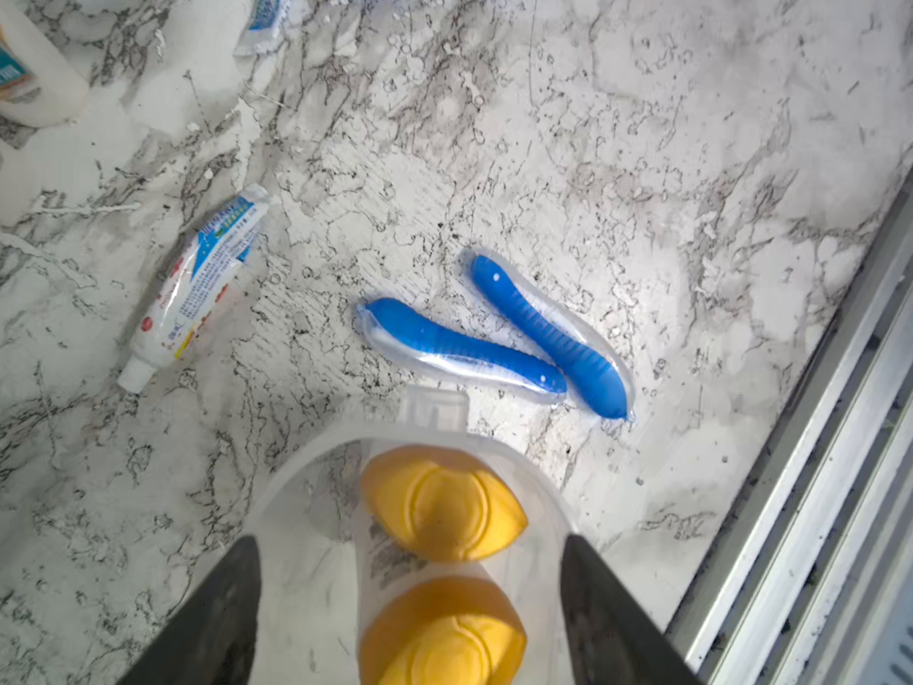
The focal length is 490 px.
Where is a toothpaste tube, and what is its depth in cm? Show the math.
Position in the image: (216, 250)
Edge pixels: (169, 272), (215, 303)
Apparent span = √((215 - 169)² + (303 - 272)²) = 55 px
Real span ≈ 2.3 cm
Depth = focal length · real span / apparent span = 490 · 2.3 / 55 = 20.5 cm
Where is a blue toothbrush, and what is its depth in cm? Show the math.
Position in the image: (596, 378)
Edge pixels: (477, 254), (627, 411)
Apparent span = √((627 - 477)² + (411 - 254)²) = 217 px
Real span ≈ 10.0 cm
Depth = focal length · real span / apparent span = 490 · 10.0 / 217 = 22.6 cm
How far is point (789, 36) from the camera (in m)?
0.290
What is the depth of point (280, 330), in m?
0.229
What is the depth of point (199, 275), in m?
0.216
